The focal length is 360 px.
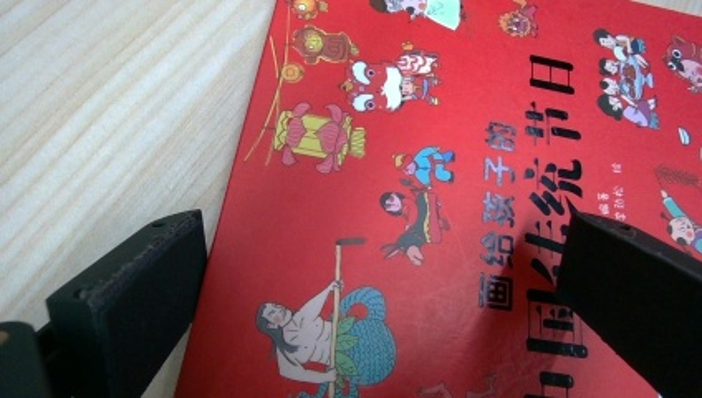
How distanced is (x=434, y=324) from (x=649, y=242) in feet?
0.16

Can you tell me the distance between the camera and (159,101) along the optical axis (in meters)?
0.11

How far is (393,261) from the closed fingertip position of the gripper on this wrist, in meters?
0.02

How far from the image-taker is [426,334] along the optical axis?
89mm

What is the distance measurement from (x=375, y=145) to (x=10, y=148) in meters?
0.10

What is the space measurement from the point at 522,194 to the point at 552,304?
30 mm

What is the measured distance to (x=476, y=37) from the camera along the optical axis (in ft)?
0.38

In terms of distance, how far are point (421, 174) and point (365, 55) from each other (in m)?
0.04

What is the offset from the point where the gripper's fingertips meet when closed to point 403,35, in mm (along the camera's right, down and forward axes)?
(7, -59, 0)

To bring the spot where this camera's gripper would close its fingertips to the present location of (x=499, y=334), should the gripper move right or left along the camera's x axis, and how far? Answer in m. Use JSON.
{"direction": "right", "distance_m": 0.028}

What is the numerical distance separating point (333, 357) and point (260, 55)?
0.308 ft

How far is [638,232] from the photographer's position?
0.231 ft

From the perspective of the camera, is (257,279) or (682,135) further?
(682,135)

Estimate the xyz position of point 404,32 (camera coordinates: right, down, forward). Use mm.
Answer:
(17, -53, 114)

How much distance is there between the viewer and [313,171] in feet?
0.32

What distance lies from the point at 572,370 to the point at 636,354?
24 mm

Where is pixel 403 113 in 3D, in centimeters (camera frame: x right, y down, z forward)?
(1.5, -2.5, 10.6)

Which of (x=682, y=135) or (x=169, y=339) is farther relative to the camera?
(x=682, y=135)

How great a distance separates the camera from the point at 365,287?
0.298ft

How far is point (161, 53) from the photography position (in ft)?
0.37

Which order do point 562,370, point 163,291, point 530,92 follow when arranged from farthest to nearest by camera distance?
point 530,92 → point 562,370 → point 163,291

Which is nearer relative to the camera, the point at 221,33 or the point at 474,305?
the point at 474,305

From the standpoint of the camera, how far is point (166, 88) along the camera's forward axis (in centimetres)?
11.0

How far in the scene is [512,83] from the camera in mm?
113

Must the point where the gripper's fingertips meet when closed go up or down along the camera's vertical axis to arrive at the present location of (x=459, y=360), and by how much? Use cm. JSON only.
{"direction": "down", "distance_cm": 3.2}

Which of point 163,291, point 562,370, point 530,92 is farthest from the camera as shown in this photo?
point 530,92

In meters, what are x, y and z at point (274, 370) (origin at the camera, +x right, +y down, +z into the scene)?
(-0.016, 0.036, 0.076)
